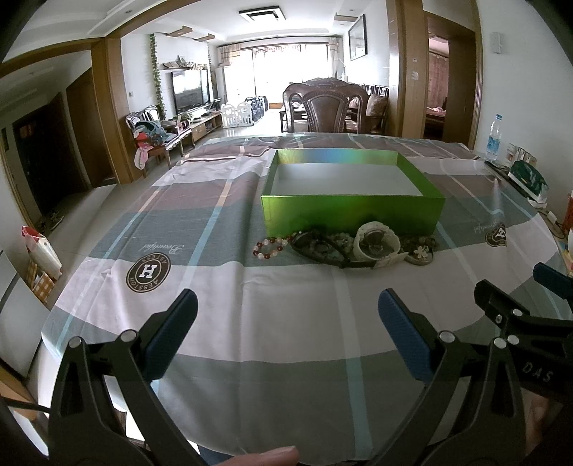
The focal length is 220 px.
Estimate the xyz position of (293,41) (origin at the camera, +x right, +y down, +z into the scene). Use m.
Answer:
(0.191, -4.860, 4.237)

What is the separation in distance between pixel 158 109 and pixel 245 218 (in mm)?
4060

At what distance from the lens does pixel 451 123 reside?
236.0 cm

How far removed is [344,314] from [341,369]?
66 mm

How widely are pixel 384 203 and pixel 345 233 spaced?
0.241 feet

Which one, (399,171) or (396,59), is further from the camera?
(396,59)

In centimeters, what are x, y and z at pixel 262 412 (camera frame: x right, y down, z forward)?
(-2.1, 16.6, 14.5)

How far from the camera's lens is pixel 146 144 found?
8.127 feet

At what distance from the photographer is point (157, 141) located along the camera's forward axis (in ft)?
8.27

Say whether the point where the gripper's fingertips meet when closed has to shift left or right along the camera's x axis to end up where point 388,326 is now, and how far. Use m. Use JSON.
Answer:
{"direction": "right", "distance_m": 0.051}

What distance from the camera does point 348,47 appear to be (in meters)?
3.68

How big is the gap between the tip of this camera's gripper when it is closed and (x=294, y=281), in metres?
0.14

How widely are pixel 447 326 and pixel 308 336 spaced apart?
0.17m

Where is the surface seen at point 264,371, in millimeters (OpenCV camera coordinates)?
(-21, 139, 180)

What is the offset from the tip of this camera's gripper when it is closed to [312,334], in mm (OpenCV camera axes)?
(28, 78, 81)

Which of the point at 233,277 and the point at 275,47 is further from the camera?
the point at 275,47

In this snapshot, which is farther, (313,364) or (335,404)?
(313,364)

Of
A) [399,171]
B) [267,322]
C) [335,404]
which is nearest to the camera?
[335,404]

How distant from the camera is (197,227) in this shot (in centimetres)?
37.1

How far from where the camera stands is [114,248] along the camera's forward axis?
0.33m

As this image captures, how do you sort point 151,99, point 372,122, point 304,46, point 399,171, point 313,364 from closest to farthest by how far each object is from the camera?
point 313,364
point 399,171
point 372,122
point 151,99
point 304,46

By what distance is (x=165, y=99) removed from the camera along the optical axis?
3121 mm

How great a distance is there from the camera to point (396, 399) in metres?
0.14

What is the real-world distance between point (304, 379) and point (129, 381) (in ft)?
0.58

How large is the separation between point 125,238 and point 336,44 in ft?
20.95

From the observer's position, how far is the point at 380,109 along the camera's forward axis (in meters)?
2.31

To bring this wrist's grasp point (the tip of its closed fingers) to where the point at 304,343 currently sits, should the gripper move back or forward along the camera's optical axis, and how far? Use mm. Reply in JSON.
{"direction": "forward", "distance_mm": 73}
